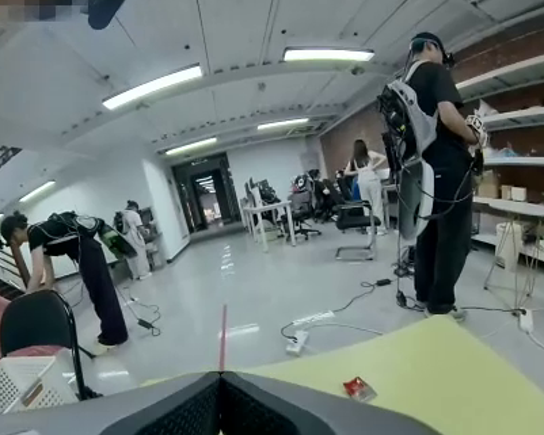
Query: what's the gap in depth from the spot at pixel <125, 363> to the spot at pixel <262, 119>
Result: The gap is 3.96 m.
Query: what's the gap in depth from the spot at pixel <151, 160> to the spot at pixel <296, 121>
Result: The gap is 0.74 m.
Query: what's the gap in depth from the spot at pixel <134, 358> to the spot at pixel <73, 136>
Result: The gap is 1.34 m.
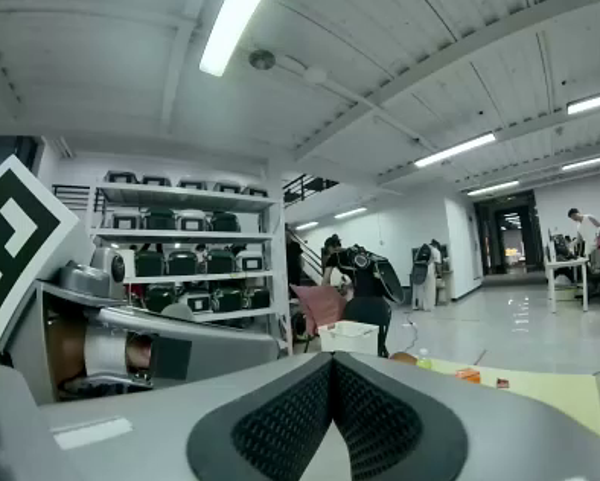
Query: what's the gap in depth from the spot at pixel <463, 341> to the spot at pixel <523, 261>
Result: The gap is 1.90 m.
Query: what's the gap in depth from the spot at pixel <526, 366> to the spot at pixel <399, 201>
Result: The gap is 3.99 m.
